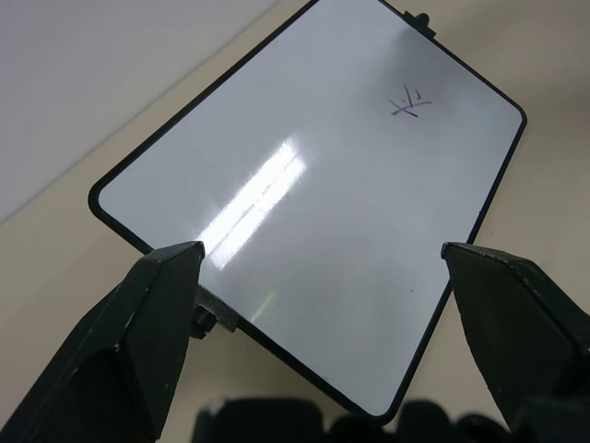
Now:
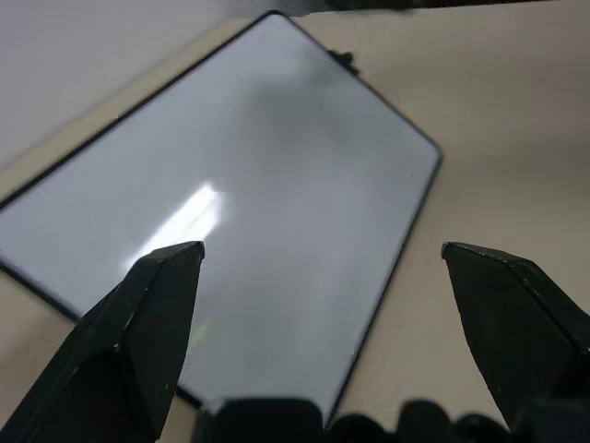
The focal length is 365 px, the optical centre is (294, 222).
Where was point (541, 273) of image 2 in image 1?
on the gripper
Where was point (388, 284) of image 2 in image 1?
hidden
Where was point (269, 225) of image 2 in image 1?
[342, 191]
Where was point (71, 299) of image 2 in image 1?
hidden
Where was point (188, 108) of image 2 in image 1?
[263, 77]
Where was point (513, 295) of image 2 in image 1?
on the gripper
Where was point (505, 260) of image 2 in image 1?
on the gripper
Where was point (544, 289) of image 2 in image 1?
on the gripper
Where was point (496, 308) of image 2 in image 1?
on the gripper
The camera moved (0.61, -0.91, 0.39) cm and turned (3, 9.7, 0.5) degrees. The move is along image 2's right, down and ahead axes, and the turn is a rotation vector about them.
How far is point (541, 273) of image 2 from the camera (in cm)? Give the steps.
Same point in image 1: it moves with the camera, so can't triangulate
Depth ≈ 7.3 cm
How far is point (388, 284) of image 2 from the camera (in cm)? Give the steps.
Same point in image 1: hidden, so can't triangulate
Depth ≈ 23.7 cm
